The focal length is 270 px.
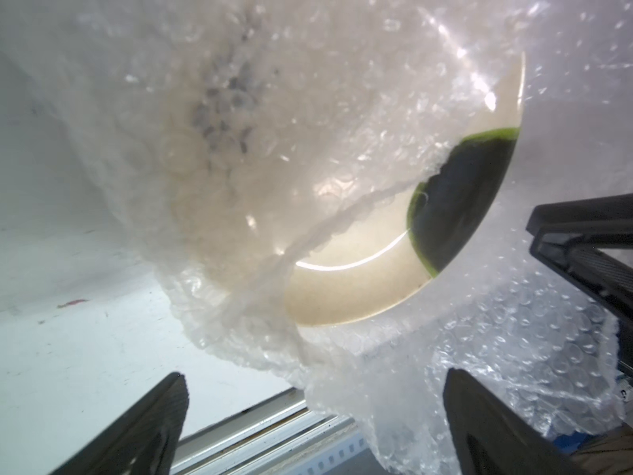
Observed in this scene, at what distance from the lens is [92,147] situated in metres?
0.09

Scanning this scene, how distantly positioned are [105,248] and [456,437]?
0.14m

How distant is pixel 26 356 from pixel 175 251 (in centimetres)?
7.4

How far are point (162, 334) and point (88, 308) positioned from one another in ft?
0.10

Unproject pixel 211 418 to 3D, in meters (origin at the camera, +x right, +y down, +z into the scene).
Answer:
(-0.068, 0.110, 0.175)

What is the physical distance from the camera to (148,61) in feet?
0.27

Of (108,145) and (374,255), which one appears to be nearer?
(108,145)

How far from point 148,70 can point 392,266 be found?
13.6cm

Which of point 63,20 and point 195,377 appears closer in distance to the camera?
point 63,20

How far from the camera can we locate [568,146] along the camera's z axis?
16.8 centimetres

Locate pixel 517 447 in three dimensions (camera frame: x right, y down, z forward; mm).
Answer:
(48, 47, 63)

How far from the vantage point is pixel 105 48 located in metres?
0.08

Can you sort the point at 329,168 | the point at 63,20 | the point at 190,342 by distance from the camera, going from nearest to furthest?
the point at 63,20
the point at 329,168
the point at 190,342

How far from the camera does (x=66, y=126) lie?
0.08 meters

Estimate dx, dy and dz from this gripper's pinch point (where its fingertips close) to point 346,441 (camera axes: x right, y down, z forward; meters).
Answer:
(0.027, 0.132, 0.158)

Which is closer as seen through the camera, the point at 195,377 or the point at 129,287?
the point at 129,287

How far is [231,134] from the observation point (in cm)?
10.0

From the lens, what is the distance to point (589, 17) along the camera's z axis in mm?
128

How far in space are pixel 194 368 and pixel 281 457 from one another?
139 mm

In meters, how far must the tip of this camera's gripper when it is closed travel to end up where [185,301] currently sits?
0.07

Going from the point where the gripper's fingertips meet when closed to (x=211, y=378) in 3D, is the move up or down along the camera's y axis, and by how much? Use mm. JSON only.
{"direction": "down", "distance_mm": 28}

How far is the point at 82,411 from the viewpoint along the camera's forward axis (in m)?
0.14

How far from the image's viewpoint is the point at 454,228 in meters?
0.15

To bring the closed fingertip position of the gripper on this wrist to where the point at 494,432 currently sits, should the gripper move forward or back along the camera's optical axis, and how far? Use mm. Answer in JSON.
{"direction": "back", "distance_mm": 25}

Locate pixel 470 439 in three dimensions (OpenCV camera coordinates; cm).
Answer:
(4.8, 5.9, 8.2)

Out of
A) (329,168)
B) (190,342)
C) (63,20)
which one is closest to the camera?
(63,20)

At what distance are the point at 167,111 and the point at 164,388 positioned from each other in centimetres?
8.5
